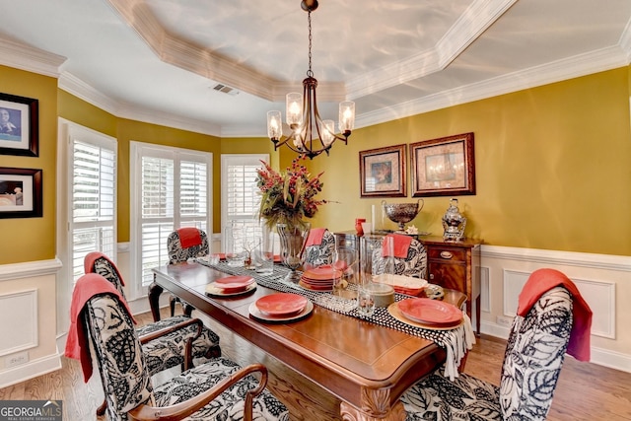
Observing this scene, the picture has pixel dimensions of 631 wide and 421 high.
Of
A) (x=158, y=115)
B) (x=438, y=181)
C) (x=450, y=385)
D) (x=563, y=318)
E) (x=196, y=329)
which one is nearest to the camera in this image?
(x=563, y=318)

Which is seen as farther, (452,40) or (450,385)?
(452,40)

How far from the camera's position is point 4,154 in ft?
7.18

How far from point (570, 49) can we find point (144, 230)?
4840 millimetres

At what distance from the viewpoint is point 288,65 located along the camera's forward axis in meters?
2.88

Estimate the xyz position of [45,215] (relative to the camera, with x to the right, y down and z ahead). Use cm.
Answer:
(-229, 4, 239)

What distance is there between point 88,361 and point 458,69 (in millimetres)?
3294

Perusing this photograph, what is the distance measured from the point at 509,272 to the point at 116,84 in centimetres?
444

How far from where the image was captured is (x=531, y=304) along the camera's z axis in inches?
40.5

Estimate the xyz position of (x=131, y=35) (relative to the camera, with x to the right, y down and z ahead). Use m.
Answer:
(-1.37, -1.31, 2.11)

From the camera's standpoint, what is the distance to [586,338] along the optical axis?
101cm

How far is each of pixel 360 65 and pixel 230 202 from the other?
9.11ft

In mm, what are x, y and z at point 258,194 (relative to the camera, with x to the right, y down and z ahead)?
(-390, -108, 1941)

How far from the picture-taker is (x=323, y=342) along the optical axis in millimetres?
1136

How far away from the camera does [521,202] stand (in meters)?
2.77

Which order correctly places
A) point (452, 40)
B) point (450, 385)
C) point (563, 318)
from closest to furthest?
1. point (563, 318)
2. point (450, 385)
3. point (452, 40)

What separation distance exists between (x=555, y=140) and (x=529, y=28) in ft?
3.49

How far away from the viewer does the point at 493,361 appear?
2453mm

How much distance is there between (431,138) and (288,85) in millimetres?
1782

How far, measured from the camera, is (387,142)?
12.1ft

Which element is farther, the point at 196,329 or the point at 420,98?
the point at 420,98

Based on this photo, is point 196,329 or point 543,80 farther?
point 543,80

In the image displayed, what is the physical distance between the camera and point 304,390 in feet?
6.96
